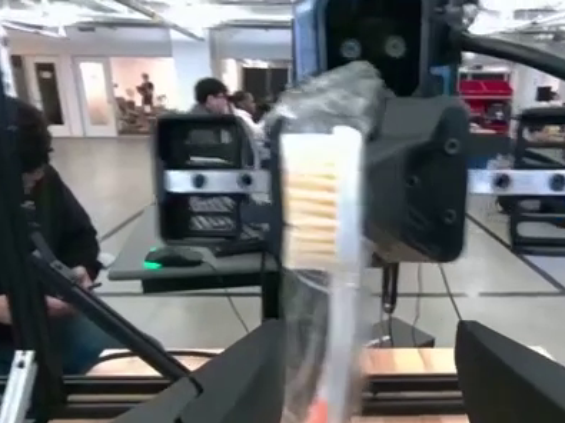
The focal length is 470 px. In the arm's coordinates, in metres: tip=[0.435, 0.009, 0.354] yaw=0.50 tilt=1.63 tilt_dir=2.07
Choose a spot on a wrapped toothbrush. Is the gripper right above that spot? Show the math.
Wrapped toothbrush: pixel (321, 187)
Where the gripper would land: (372, 337)
Error right in the image ~ -0.012 m
Error up in the image ~ 0.002 m
Image right, in the arm's axes = (cos(yaw), sin(yaw)) = (cos(0.50), sin(0.50)) = (0.878, 0.479)
Image up, in the arm's axes = (-sin(yaw), cos(yaw)) = (-0.479, 0.878)
Move = error right * image right + error up * image up = -0.012 * (0.878, 0.479) + 0.002 * (-0.479, 0.878) = (-0.011, -0.004) m
Goal = tip + move = (0.435, 0.009) + (-0.011, -0.004) = (0.424, 0.005) m
Length of the move = sqrt((-0.011)**2 + (-0.004)**2) = 0.012 m
Lined up (within 0.02 m)? 0.012 < 0.02, so yes
